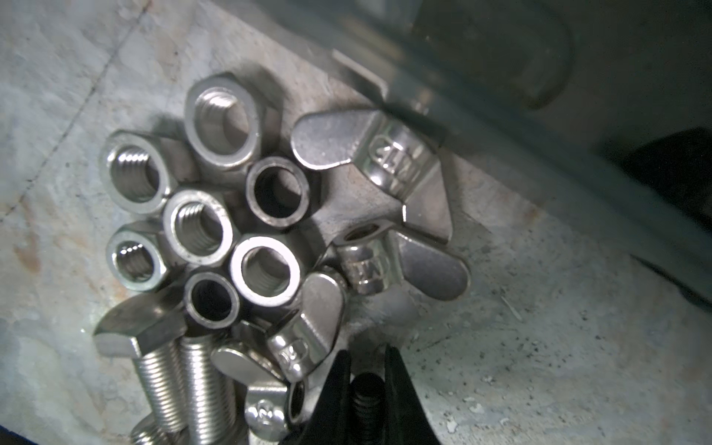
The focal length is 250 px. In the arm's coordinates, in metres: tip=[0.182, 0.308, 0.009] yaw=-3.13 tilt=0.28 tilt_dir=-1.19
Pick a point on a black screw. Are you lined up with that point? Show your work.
Black screw: pixel (363, 397)
Spot straight below the gripper: (362, 362)
Offset right in the image: about 0.002 m
Offset up in the image: about 0.005 m, ignoring height (the point only appears below the landing spot because of the viewpoint)
Image right, in the arm's axes = (cos(yaw), sin(yaw)) = (cos(-3.13), sin(-3.13)) = (-1.000, -0.012)
Image up, in the arm's axes = (-sin(yaw), cos(yaw)) = (0.012, -1.000)
Move = offset right * image right + offset up * image up = 0.002 * (-1.000, -0.012) + 0.005 * (0.012, -1.000) = (-0.002, -0.005) m
Target = tip + move = (0.182, 0.308) + (-0.002, -0.005) = (0.180, 0.303) m
Length of the move = sqrt((-0.002)^2 + (-0.005)^2) = 0.005 m
Lined up (within 0.02 m)? 0.005 < 0.02, so yes
